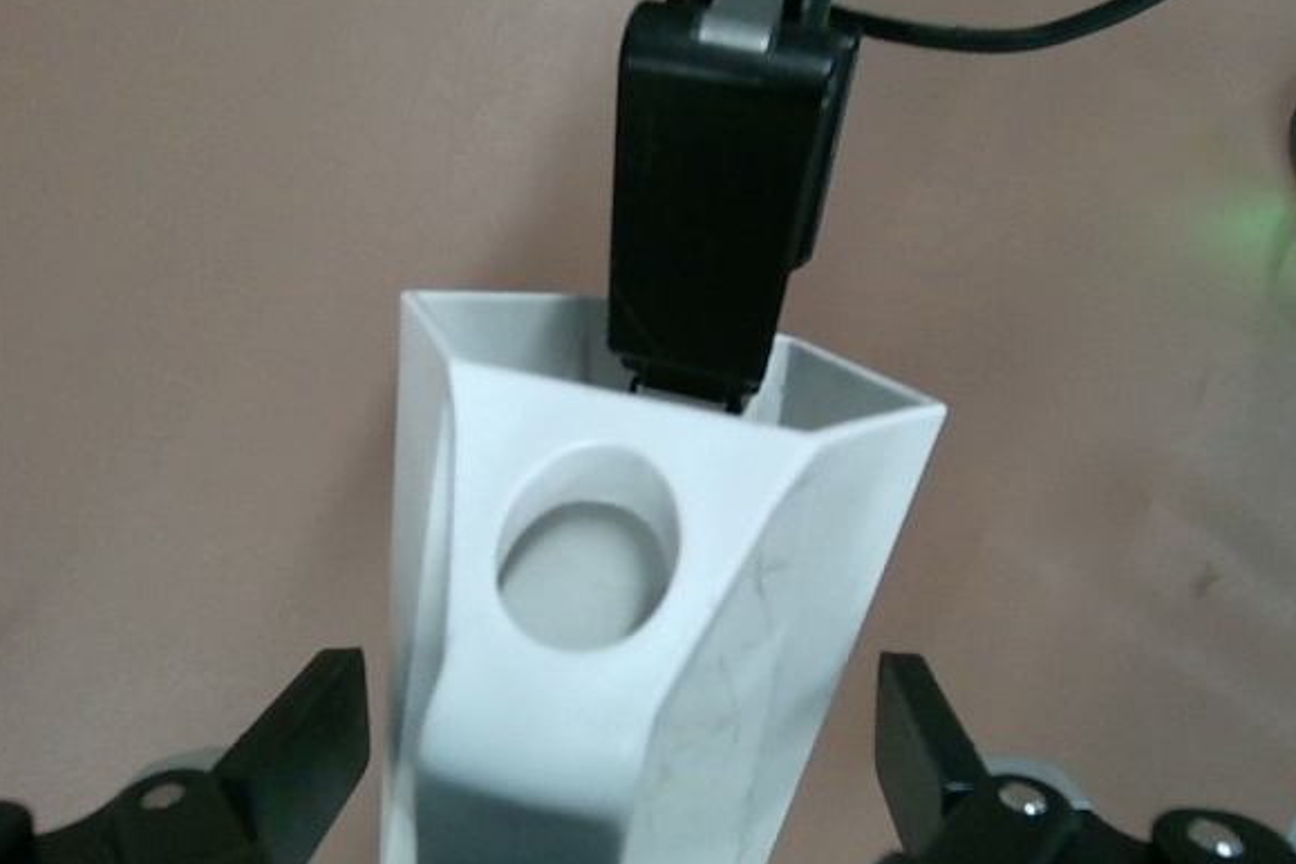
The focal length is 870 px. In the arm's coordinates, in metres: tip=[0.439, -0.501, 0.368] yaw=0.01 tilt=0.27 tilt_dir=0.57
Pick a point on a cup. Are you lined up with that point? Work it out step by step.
Cup: pixel (650, 661)
Spot straight below the gripper: (621, 704)
Error right in the picture: about -0.002 m
Error up in the picture: about 0.017 m
Picture right, in the arm's axes = (cos(yaw), sin(yaw)) = (cos(0.01), sin(0.01)) = (1.000, 0.010)
Picture up, in the arm's axes = (-sin(yaw), cos(yaw)) = (-0.010, 1.000)
Move = error right * picture right + error up * picture up = -0.002 * (1.000, 0.010) + 0.017 * (-0.010, 1.000) = (-0.002, 0.017) m
Target = tip + move = (0.439, -0.501) + (-0.002, 0.017) = (0.437, -0.484) m
Distance to move = sqrt((-0.002)^2 + 0.017^2) = 0.017 m
Lined up (within 0.02 m)? 0.017 < 0.02, so yes
